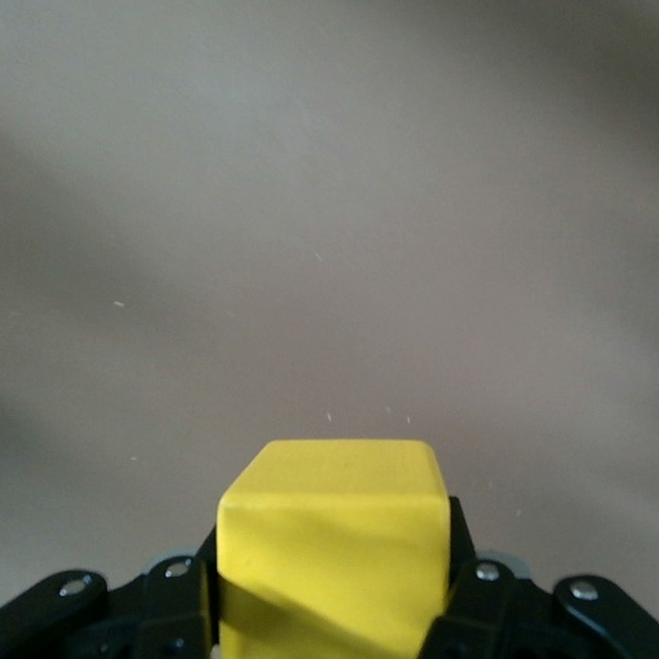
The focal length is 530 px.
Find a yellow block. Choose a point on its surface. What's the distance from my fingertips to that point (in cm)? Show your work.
Where the fingertips would meet: at (350, 525), depth: about 16.4 cm
Yellow block: at (334, 525), depth: about 11.4 cm
Ahead = object depth - fingertip depth = 11.4 - 16.4 = -5.0 cm
Right of the fingertips: about 0.0 cm
Down from the fingertips: about -1.8 cm
Total distance = sqrt(ahead^2 + right^2 + down^2) = sqrt((-5.0)^2 + 0.0^2 + (-1.8)^2) = 5.3 cm
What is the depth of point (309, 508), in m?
0.114
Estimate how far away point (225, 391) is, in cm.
49.0
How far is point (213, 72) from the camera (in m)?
0.458
